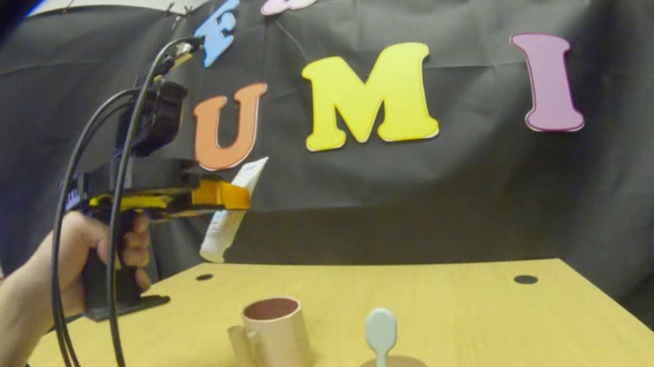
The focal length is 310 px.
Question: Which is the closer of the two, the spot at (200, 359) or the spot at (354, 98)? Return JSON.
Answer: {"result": "spot at (200, 359)"}

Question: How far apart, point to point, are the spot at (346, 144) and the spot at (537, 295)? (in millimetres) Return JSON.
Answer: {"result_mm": 591}

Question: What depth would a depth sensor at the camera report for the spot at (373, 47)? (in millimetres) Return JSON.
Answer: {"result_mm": 766}

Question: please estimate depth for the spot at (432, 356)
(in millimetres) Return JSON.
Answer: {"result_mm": 301}

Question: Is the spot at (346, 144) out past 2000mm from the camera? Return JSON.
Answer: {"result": false}

